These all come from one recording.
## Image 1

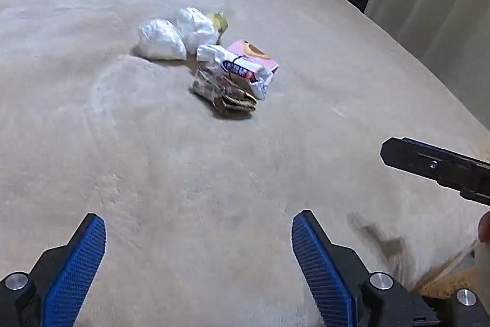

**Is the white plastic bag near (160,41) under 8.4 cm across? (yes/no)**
yes

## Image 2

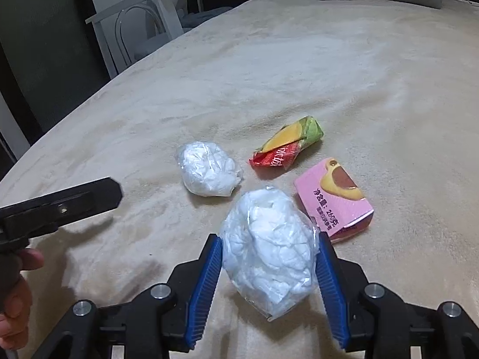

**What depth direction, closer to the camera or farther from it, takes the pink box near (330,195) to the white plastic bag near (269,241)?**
closer

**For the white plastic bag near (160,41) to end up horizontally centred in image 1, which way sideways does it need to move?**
right

